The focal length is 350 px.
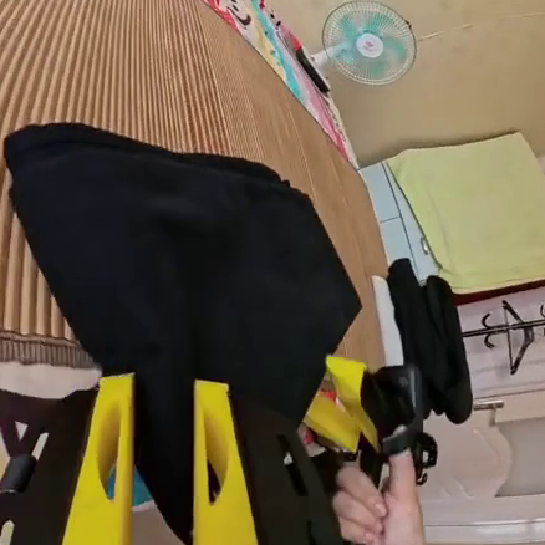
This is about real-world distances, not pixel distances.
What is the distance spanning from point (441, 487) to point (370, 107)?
231.0cm

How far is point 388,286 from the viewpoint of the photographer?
3.226 ft

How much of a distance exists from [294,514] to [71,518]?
52 mm

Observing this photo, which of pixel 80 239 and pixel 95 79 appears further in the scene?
pixel 95 79

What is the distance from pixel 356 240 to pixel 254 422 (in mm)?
856

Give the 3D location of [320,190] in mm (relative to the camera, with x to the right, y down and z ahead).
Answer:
(104, -173, 765)

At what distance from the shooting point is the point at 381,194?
7.360ft

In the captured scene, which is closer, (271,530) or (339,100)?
(271,530)

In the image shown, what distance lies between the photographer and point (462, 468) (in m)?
1.954

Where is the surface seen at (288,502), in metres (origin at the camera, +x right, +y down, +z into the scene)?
(0.006, 0.052, 0.071)

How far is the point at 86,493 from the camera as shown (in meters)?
0.060

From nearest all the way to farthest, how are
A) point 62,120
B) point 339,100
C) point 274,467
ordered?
point 274,467, point 62,120, point 339,100

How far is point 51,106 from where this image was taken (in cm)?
20.9

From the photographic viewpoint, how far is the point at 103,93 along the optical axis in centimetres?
26.6

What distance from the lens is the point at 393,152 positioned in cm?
231.4

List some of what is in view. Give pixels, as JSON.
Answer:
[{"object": "black pants", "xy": [189, 278]}]

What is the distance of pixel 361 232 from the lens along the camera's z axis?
3.294 feet
